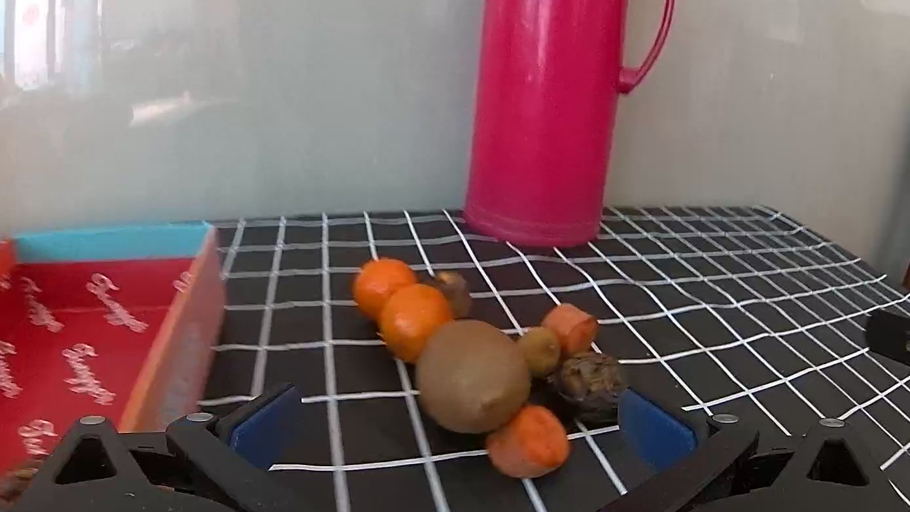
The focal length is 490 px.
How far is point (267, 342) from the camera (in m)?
0.269
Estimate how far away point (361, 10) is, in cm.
41.6
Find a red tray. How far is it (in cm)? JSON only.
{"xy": [69, 342], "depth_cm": 23.1}
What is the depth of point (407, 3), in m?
0.424
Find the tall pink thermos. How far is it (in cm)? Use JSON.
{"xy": [553, 48], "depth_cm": 36.3}
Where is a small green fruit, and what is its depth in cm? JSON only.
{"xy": [542, 349], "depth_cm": 25.0}
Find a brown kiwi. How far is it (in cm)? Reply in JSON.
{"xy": [473, 375], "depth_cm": 19.5}
